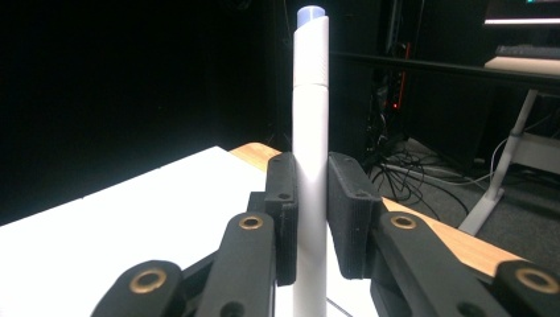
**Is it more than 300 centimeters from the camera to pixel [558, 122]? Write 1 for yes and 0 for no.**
0

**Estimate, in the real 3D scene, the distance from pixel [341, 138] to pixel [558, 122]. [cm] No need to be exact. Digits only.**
98

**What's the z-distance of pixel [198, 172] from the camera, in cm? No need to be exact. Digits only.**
51

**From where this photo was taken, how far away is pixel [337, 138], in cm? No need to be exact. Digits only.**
173

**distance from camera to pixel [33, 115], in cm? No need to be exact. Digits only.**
72

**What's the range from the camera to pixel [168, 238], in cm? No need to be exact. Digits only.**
37

